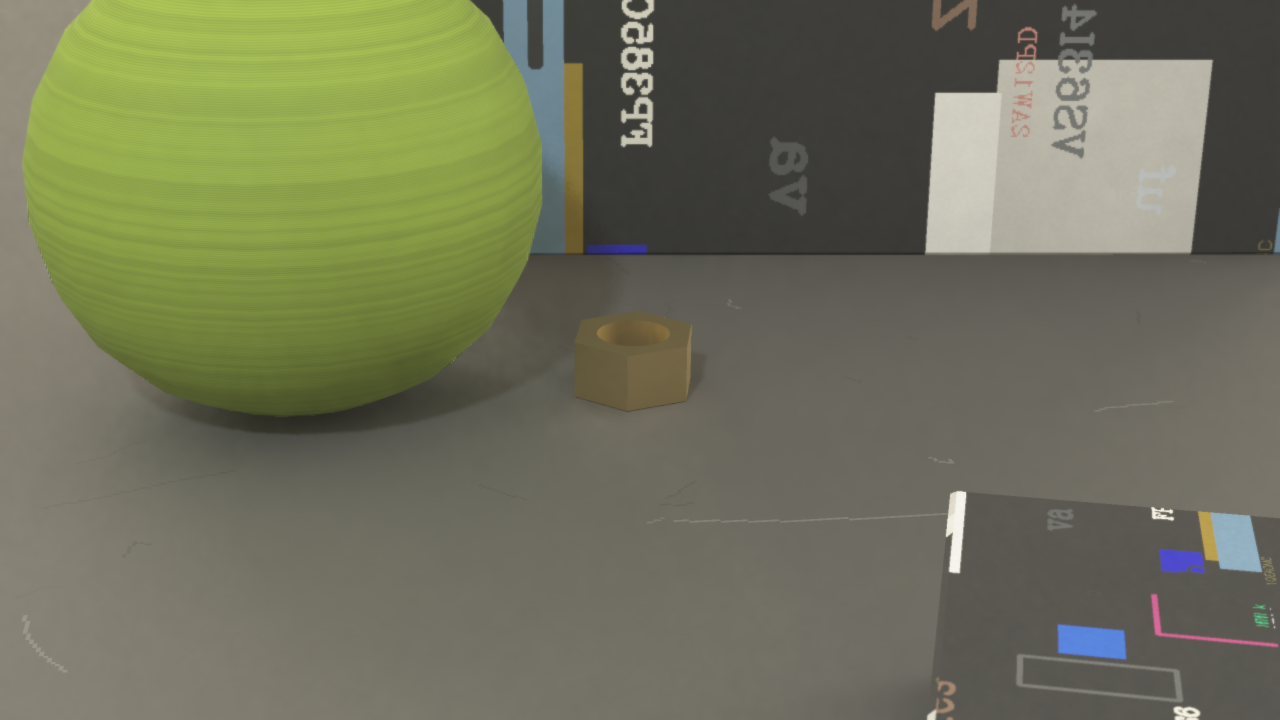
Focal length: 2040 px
the surface at [892, 85] distance from viewpoint: 16 inches
nearer the camera, the surface at [1208, 181] or the surface at [361, 4]: the surface at [361, 4]
camera-nearest of the surface at [1270, 528] and the nut at [632, 361]: the surface at [1270, 528]
the surface at [217, 147] camera depth: 12 inches
the surface at [560, 461] distance to camera: 13 inches
estimated 3D distance, the nut at [632, 361] to the surface at [1208, 181]: 6 inches
